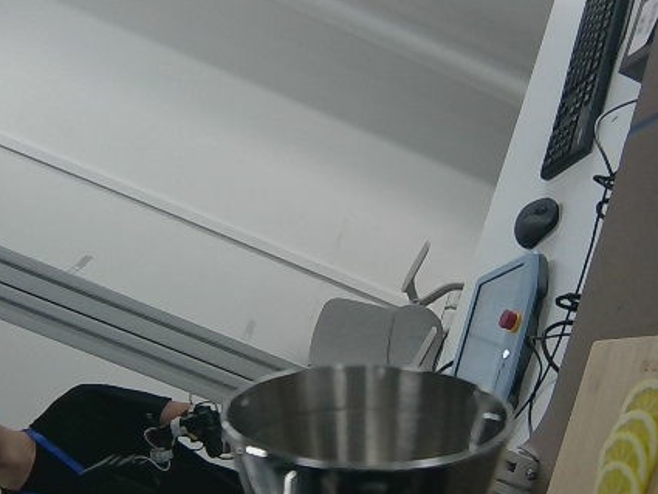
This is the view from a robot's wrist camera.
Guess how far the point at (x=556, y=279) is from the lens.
I'd estimate 1071 mm.
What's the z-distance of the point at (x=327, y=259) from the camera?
Approximately 2724 mm.
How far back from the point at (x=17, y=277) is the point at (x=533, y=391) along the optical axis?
Close to 355 mm.
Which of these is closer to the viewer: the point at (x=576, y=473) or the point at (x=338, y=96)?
The closer one is the point at (x=576, y=473).
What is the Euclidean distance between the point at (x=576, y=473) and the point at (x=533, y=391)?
Just about 391 mm.
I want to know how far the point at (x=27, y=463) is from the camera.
Depth: 1690 mm.
